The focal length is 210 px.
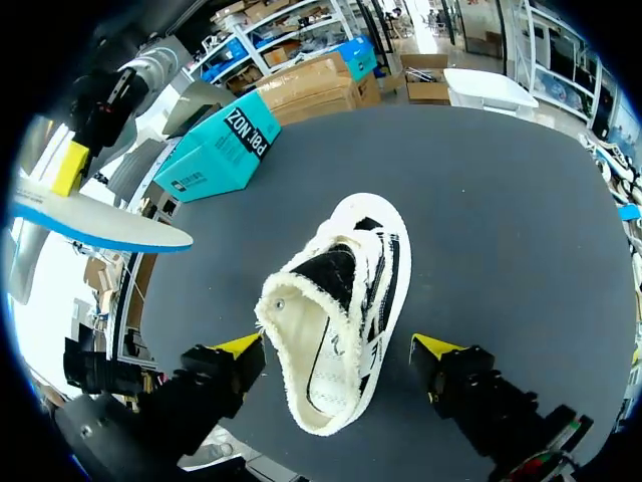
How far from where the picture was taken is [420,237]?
24.1 cm

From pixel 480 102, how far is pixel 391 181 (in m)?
0.524

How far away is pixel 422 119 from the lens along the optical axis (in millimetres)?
328

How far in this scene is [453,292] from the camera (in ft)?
0.663

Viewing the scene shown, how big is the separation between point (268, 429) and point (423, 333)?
238 millimetres

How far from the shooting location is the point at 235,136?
1.209ft

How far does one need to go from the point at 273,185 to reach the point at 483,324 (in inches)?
16.09

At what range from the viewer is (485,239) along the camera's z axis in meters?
0.209

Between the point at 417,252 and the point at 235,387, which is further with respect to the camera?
the point at 417,252

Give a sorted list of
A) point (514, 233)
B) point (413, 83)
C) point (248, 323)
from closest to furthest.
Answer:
point (514, 233) < point (248, 323) < point (413, 83)

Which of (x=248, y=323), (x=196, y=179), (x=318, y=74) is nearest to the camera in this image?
(x=248, y=323)

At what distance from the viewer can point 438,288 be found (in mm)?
210

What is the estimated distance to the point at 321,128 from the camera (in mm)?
424

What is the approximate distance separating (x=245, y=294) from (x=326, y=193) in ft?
0.665

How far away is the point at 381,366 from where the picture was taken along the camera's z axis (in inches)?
7.81

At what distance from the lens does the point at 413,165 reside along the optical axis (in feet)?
0.948

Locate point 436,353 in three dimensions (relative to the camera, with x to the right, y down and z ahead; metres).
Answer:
(0.045, 0.043, 0.078)

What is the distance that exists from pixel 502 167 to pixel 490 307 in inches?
8.85

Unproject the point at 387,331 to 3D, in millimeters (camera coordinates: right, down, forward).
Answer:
(52, 74, 189)

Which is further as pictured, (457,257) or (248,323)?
(248,323)

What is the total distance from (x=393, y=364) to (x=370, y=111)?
482 millimetres

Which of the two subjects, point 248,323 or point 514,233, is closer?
point 514,233

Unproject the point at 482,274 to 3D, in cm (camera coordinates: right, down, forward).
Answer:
(16.8, 2.2, 19.6)
